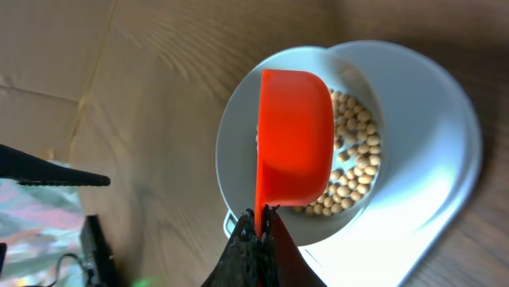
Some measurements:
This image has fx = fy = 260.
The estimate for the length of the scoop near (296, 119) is 54mm.
